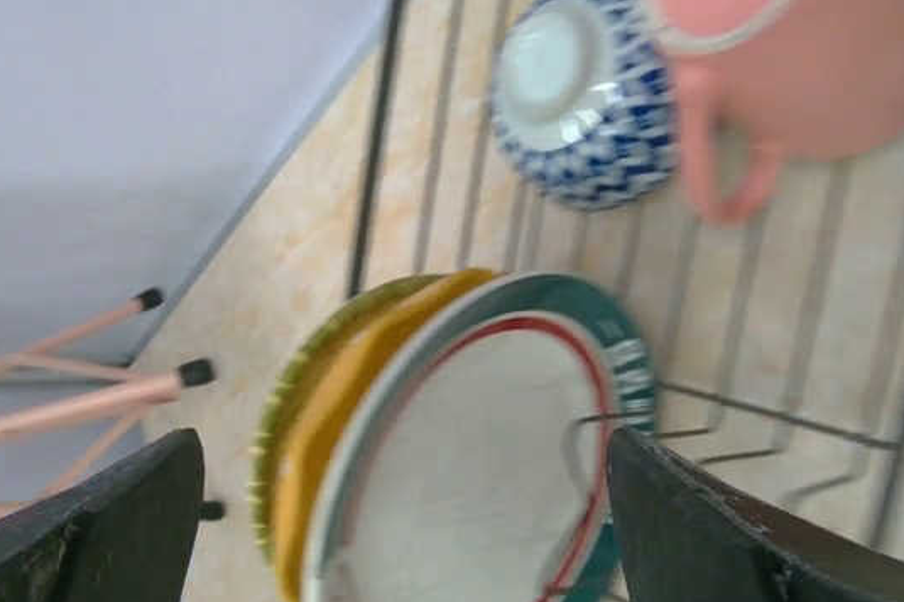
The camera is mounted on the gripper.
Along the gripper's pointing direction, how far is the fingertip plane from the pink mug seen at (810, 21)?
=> About 12.7 cm.
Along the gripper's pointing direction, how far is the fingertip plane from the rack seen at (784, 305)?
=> About 14.4 cm.
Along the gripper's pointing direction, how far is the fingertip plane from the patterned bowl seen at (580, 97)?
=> About 20.8 cm.
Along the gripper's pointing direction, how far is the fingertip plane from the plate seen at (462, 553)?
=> About 4.8 cm.
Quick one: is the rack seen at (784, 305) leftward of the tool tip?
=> No.
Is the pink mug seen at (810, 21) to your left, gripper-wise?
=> No.
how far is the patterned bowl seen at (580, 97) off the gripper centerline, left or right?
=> 7.3 cm to the right.
